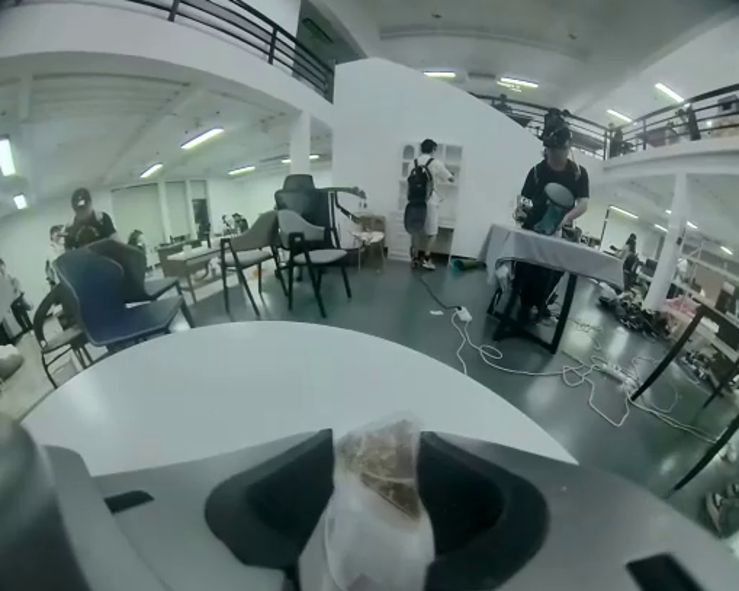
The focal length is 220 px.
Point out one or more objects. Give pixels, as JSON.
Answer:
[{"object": "small clear plastic bag", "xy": [370, 530]}]

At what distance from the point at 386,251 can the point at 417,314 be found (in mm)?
2408

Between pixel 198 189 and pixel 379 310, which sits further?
pixel 198 189

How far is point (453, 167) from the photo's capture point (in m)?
3.225

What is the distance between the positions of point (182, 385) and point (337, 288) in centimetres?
217.8

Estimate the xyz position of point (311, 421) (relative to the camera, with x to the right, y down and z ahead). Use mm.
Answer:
(-43, 91, 142)

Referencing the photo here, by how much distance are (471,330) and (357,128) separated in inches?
154.91

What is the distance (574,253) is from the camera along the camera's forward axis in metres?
0.949

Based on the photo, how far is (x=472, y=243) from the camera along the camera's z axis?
3.593 m

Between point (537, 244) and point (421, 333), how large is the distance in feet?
3.077

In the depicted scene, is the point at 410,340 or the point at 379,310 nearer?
the point at 410,340

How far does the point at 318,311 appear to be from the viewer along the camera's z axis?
1.815 meters

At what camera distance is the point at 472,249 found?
3.626m

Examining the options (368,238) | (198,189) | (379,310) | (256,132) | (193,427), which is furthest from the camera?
(198,189)

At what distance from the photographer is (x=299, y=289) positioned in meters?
2.285

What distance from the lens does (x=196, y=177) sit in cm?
439.8

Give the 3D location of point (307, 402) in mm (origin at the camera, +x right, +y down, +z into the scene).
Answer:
(-49, 82, 154)

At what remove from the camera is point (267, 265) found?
3.225 metres
